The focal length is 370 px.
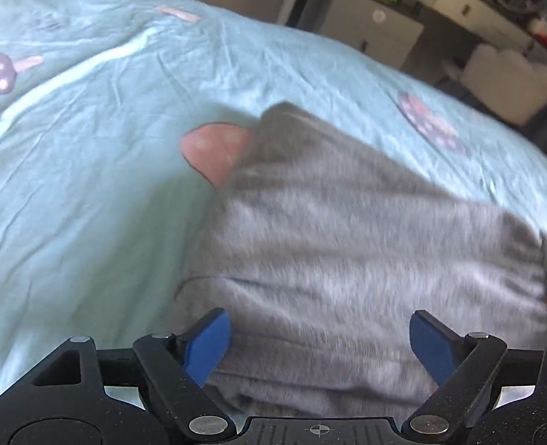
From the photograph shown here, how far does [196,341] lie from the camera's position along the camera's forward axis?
0.360 ft

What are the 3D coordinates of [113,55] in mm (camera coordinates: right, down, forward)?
(-196, -197, 394)

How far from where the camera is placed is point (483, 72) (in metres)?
1.270

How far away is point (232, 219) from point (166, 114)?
0.194 meters

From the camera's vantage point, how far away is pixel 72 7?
1.512 feet

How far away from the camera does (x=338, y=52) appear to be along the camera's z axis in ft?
2.017

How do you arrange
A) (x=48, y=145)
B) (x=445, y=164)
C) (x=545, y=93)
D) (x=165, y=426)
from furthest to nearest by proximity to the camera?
(x=545, y=93), (x=445, y=164), (x=48, y=145), (x=165, y=426)

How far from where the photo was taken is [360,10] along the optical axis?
1.309 metres

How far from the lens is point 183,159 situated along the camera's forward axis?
31.0 centimetres

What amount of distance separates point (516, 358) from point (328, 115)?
39.4 centimetres

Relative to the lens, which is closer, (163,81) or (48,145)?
(48,145)

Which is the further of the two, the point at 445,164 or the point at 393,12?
the point at 393,12

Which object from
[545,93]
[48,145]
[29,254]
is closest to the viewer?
[29,254]

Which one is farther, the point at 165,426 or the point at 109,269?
the point at 109,269

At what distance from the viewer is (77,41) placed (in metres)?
0.398

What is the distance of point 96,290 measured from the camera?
8.23 inches

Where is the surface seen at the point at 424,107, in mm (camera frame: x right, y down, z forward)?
(248, -195, 577)

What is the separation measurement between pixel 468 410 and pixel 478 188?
0.480 meters

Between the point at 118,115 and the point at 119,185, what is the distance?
0.093 m

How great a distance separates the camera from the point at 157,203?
0.883 feet

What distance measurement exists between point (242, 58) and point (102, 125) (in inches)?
9.38

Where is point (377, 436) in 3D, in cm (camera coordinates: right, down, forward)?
(1.7, 3.7, 5.6)

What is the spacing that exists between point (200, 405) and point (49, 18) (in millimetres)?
578
